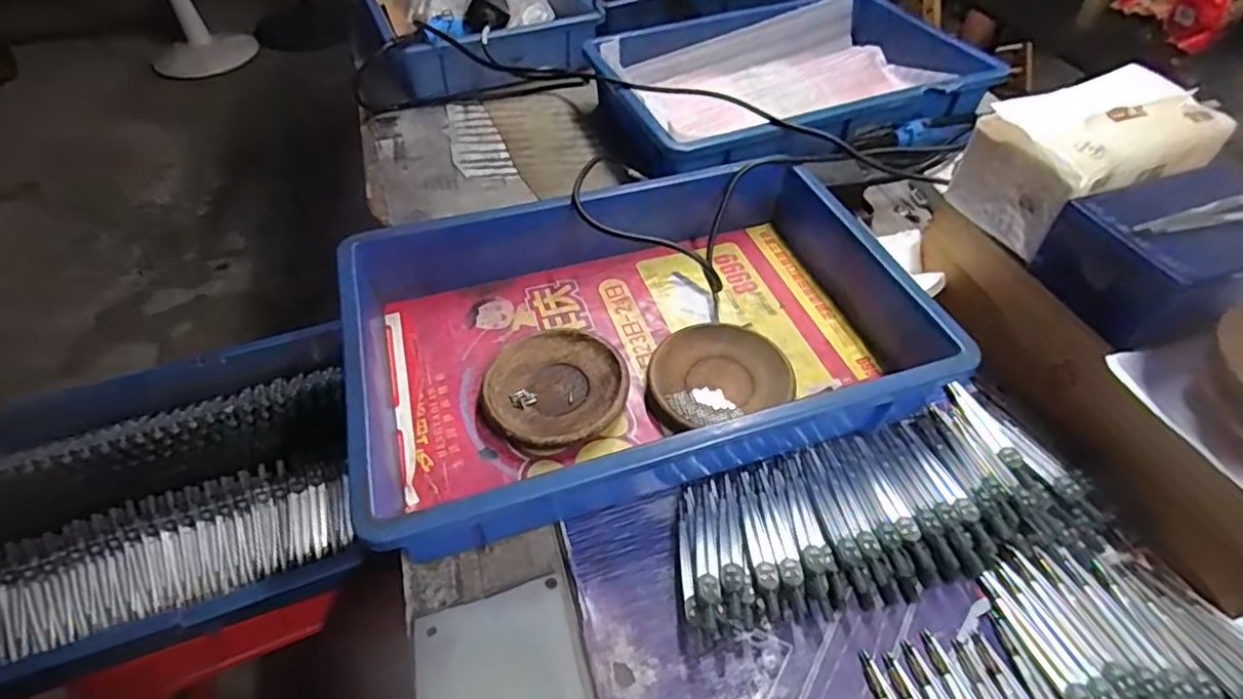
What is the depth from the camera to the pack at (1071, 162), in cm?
47.6
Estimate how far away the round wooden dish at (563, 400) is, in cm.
50.2
